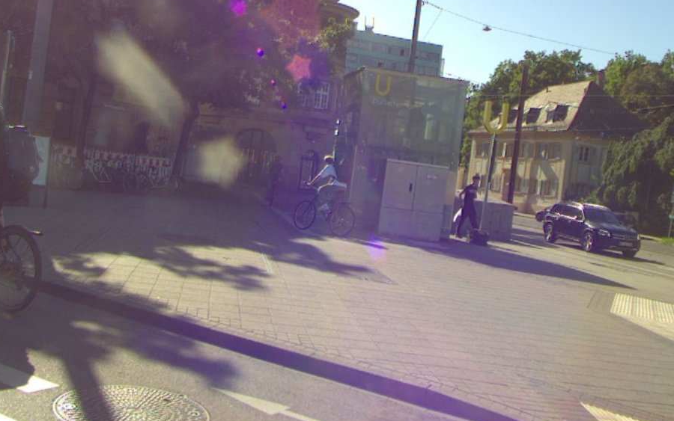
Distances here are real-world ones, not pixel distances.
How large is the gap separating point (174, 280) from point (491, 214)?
18.4 m

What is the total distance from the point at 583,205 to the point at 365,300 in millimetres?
57216

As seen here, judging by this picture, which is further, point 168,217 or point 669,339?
point 168,217

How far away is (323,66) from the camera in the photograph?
3239 centimetres

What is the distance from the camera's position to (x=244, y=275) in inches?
365

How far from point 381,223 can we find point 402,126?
2725mm

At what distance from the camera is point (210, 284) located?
8375 millimetres

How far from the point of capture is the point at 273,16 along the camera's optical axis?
28.0m

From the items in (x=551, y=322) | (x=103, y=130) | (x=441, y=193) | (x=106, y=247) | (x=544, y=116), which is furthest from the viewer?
(x=544, y=116)

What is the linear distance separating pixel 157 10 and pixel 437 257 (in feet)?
74.9

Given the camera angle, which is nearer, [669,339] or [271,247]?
[669,339]

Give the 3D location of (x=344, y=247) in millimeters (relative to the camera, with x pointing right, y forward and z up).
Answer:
(136, 13691, -648)

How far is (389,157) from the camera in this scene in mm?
19437

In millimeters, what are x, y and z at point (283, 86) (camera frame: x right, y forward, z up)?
(-2592, 35194, 5776)

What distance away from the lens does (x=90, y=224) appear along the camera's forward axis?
39.1 ft

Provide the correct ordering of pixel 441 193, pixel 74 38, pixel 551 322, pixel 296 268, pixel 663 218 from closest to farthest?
pixel 551 322
pixel 296 268
pixel 441 193
pixel 74 38
pixel 663 218

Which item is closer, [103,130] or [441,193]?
[441,193]

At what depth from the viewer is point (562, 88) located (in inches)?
2933

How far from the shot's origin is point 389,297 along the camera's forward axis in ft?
29.9

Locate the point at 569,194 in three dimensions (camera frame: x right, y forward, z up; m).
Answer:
(20.03, 64.88, 1.46)

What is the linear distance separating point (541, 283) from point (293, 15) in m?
20.6

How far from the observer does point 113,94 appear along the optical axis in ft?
115

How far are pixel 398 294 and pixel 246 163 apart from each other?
141 ft
